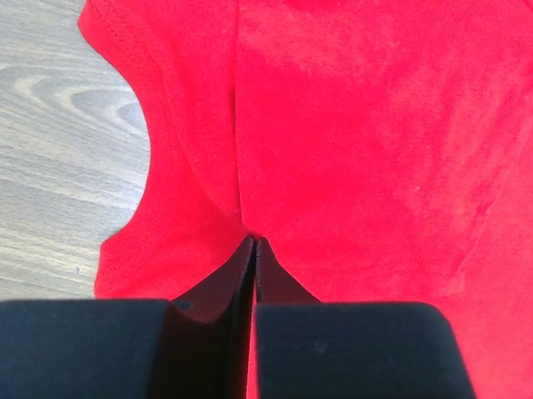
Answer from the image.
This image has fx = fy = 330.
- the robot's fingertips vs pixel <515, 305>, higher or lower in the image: higher
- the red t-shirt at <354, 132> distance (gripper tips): 0.09 m
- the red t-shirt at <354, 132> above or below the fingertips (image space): above
